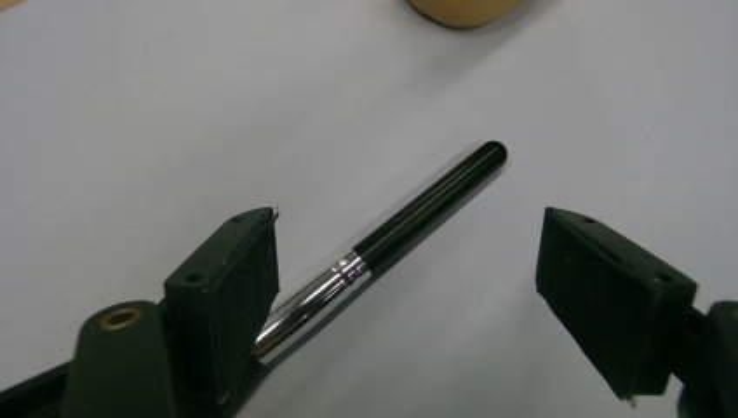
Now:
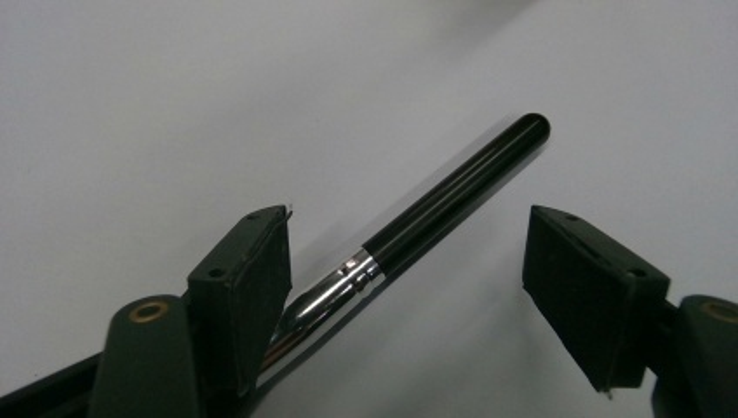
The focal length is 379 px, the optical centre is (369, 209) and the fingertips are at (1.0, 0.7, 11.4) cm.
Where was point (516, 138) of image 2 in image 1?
[478, 162]
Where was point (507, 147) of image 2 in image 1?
[471, 168]
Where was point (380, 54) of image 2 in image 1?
[368, 89]
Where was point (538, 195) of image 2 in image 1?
[499, 208]
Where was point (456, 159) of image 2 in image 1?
[431, 178]
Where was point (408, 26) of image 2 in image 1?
[393, 66]
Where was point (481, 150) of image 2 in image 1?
[452, 170]
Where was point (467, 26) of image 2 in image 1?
[444, 66]
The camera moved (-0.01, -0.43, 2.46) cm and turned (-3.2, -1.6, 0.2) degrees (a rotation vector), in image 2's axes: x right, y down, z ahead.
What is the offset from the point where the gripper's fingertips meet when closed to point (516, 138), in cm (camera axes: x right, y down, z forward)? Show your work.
In image 1: (478, 162)
Lens distortion: small
Corrected for the turn = (478, 162) rotated by (3.2, 1.6, -0.2) degrees = (490, 139)
Parallax in x = 490 - 516 = -26 px
Pixels from centre = 490 - 369 = 121 px
Depth = (focal length · move right - pixels from centre · move ahead) / parallax = (379 · (-0.01) - 121 · 2.46) / (-26) = (-3.79 - 297.66) / (-26) = -301.45 / (-26) = 11.6 cm
Right of the camera = (x - centre x) · depth / focal length = (516 - 369) · 11.6 / 379 = 4.5 cm
Down from the camera = (y - centre y) · depth / focal length = (138 - 209) · 11.6 / 379 = -2.2 cm
Offset = (right, down, depth) - fingertips = (4.5, -2.2, 11.6) - (1.0, 0.7, 11.4) = (3.5, -2.9, 0.2) cm
Would the fingertips close on that exact spot? no
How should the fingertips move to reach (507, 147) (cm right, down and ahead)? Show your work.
In image 1: (471, 168)
Lens distortion: small
Corrected for the turn = (471, 168) rotated by (3.2, 1.6, -0.2) degrees = (483, 146)
Parallax in x = 483 - 507 = -24 px
Pixels from centre = 483 - 369 = 114 px
Depth = (focal length · move right - pixels from centre · move ahead) / parallax = (379 · (-0.01) - 114 · 2.46) / (-24) = (-3.79 - 280.44) / (-24) = -284.23 / (-24) = 11.8 cm
Right of the camera = (x - centre x) · depth / focal length = (507 - 369) · 11.8 / 379 = 4.3 cm
Down from the camera = (y - centre y) · depth / focal length = (147 - 209) · 11.8 / 379 = -1.9 cm
Offset = (right, down, depth) - fingertips = (4.3, -1.9, 11.8) - (1.0, 0.7, 11.4) = (3.3, -2.6, 0.4) cm
Would the fingertips close on that exact spot? no
